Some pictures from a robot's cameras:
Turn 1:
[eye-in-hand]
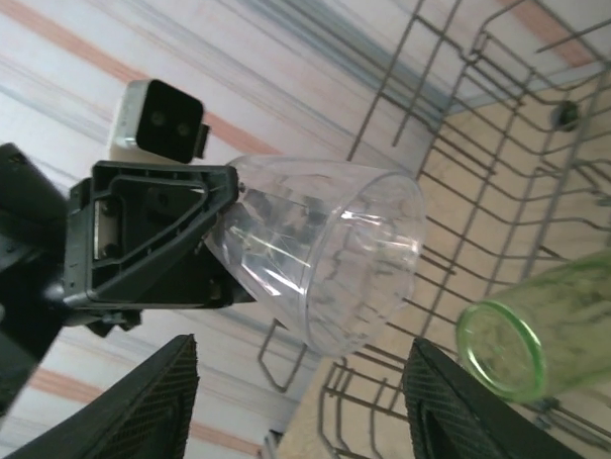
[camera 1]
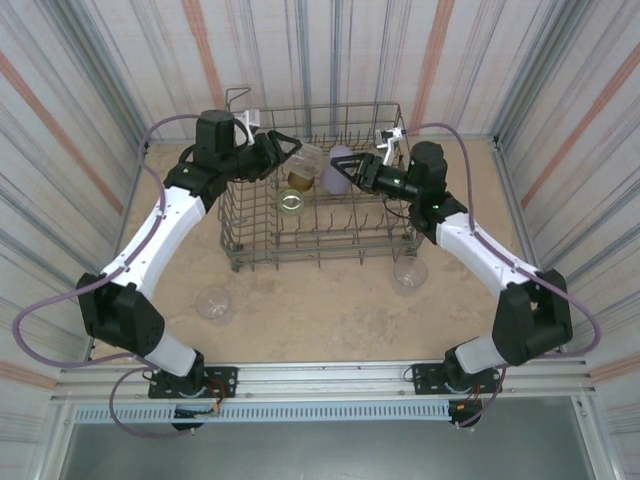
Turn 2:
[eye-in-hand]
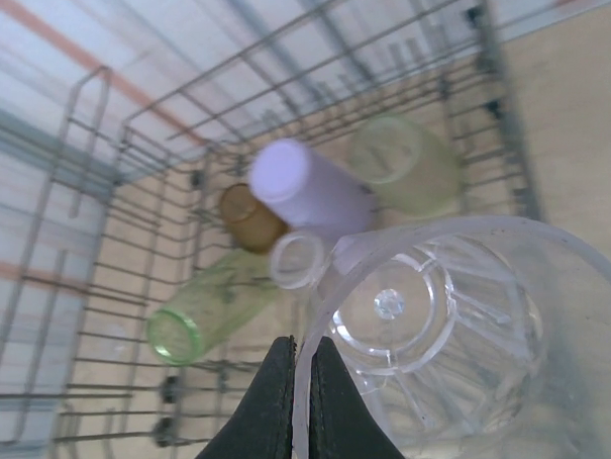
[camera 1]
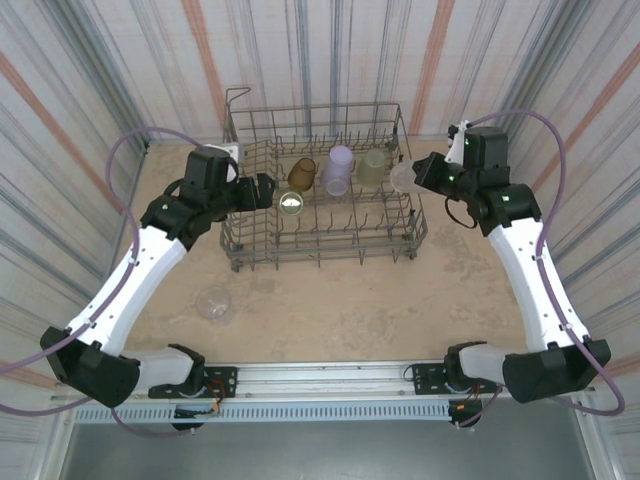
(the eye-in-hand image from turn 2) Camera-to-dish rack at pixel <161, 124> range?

approx. 28.9 inches

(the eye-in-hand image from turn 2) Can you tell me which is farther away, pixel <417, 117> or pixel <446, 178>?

pixel <417, 117>

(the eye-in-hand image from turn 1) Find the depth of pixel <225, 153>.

approx. 28.2 inches

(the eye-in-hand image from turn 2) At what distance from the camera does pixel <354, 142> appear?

approx. 13.0 inches

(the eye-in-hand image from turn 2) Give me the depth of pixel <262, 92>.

approx. 24.8 inches

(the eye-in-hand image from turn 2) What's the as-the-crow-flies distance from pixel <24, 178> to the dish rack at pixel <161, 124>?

approx. 12.2 inches

